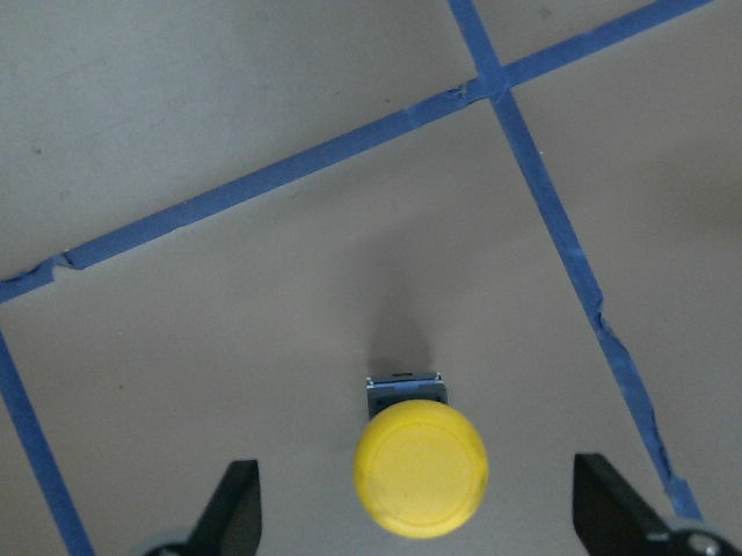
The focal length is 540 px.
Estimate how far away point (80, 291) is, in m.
0.23
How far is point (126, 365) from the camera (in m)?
0.23
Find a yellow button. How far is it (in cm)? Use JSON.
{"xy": [421, 456], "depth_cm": 15.0}
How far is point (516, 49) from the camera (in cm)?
23.4
